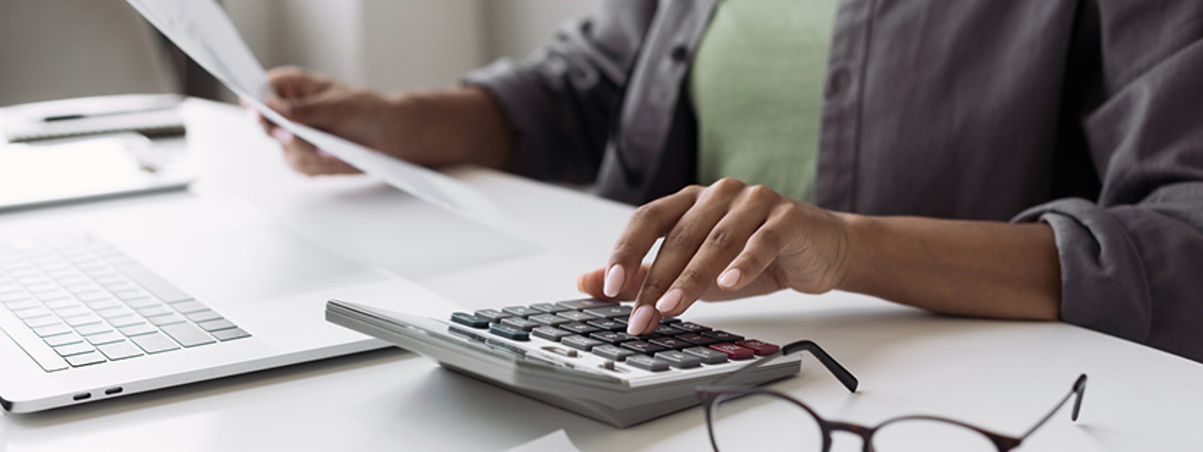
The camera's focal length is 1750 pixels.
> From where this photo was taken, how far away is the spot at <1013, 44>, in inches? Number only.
36.7
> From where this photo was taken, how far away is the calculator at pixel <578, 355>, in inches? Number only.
25.6
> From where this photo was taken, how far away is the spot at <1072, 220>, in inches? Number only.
31.1
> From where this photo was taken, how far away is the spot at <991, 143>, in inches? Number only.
37.4
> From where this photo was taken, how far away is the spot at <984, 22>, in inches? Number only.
37.1
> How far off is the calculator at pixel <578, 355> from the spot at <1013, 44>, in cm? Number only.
39.0
